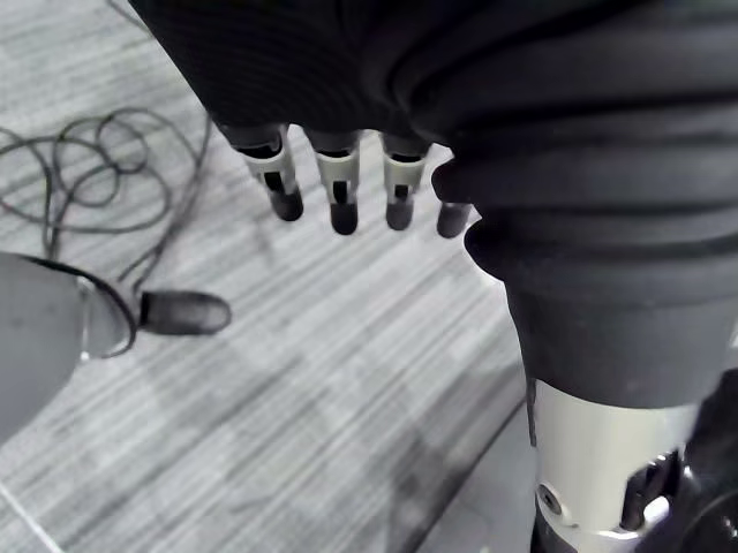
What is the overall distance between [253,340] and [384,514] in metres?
0.37

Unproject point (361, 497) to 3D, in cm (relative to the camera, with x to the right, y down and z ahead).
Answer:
(-3.0, 35.0, 58.7)

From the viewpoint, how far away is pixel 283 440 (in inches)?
22.07

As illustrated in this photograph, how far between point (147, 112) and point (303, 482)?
0.66 meters

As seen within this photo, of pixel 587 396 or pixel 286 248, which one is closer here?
pixel 587 396

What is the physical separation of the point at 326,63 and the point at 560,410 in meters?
0.09

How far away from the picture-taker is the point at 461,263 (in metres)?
0.75

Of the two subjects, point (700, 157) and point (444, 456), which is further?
point (444, 456)

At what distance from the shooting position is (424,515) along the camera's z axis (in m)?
0.62

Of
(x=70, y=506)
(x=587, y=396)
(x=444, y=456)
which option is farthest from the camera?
(x=444, y=456)

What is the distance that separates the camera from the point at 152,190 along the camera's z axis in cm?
55.9

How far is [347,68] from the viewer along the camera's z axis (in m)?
0.08

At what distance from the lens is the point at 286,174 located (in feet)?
0.48

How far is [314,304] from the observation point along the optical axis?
61.9 centimetres

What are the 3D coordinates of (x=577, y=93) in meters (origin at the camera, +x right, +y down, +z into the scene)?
(0.025, -0.024, 0.043)

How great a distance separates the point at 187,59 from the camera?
3.20 inches

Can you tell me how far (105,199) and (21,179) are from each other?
0.11 meters

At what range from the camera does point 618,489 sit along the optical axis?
7.4 cm

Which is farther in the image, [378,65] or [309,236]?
[309,236]

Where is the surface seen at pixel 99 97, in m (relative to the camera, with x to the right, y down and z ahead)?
(-0.448, -0.307, 0.555)

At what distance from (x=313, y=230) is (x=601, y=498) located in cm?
61.0

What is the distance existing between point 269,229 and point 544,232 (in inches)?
24.11

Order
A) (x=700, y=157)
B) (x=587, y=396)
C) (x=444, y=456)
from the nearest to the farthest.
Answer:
(x=700, y=157) → (x=587, y=396) → (x=444, y=456)
